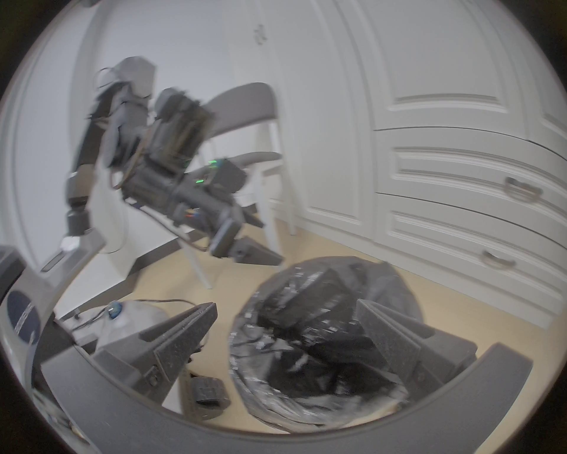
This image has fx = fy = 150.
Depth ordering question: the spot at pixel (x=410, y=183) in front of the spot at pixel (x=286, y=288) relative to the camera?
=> Nope
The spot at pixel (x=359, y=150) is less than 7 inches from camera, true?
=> Nope
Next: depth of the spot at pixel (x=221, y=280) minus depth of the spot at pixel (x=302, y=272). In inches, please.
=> Approx. 15.4 inches
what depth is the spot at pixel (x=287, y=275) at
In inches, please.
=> Approx. 9.4 inches
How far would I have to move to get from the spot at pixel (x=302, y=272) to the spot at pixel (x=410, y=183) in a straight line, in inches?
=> Approx. 14.5 inches
